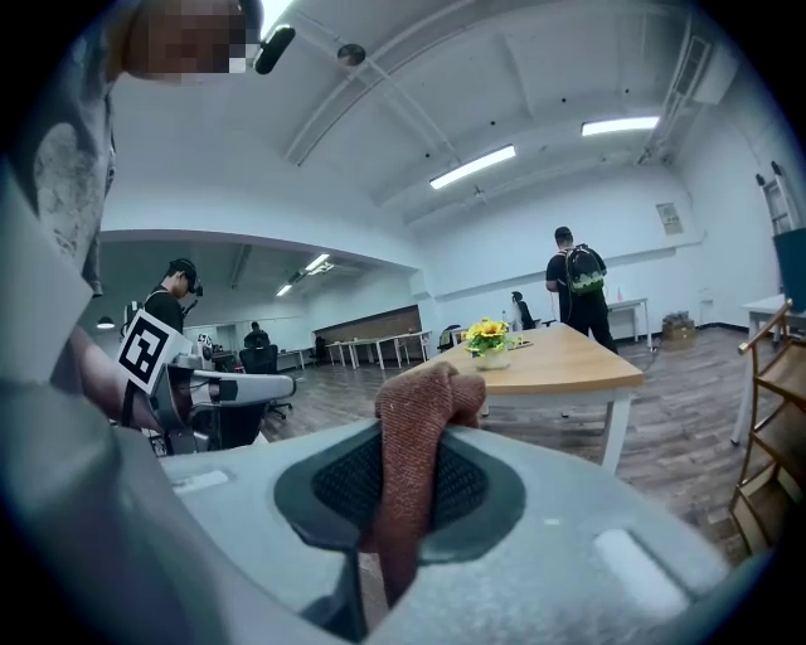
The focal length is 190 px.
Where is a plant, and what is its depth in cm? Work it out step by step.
Position in the image: (488, 336)
Edges: (470, 341), (508, 330)
Span in the image = sqrt((508 - 470)^2 + (341 - 330)^2) = 40 px
Actual span ≈ 13.8 cm
Depth = focal length * actual span / span in the image = 190 * 13.8 / 40 = 65.5 cm
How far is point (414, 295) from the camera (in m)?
4.25
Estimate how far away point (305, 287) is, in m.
6.10
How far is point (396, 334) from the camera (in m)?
4.99
